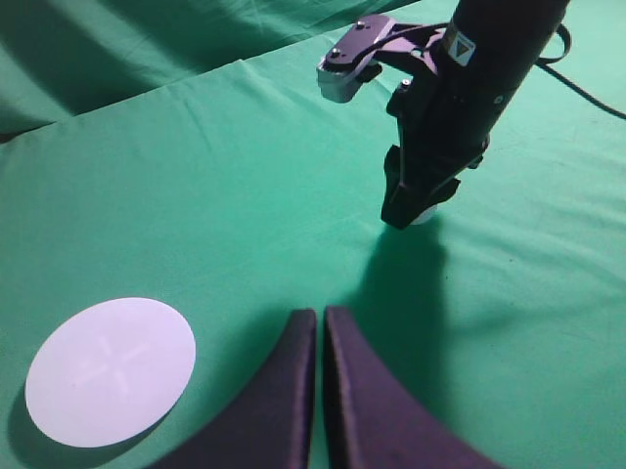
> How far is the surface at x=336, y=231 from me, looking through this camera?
approx. 43.6 cm
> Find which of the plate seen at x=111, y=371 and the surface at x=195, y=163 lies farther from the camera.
the surface at x=195, y=163
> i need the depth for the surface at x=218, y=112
approx. 61.0 cm
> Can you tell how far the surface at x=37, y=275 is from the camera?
approx. 45.0 cm
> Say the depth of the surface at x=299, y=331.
approx. 10.2 cm
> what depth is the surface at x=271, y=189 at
approx. 49.1 cm
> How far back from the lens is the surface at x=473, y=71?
approx. 26.9 cm
